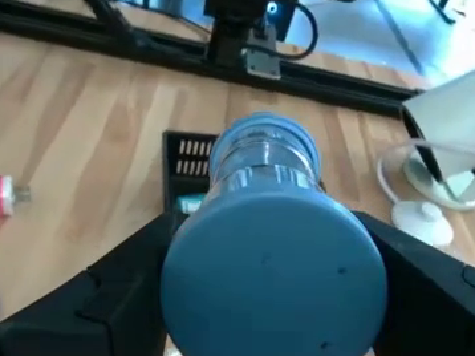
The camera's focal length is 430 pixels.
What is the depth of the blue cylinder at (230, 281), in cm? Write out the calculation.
Real size ≈ 4.1 cm
Edges: (164, 321), (349, 211)
Apparent size = √((349 - 164)² + (321 - 211)²) = 215 px
Depth = focal length · real size / apparent size = 430 · 4.1 / 215 = 8.2 cm
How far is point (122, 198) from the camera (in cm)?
42.4
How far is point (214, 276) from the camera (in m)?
0.081
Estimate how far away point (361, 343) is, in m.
0.084
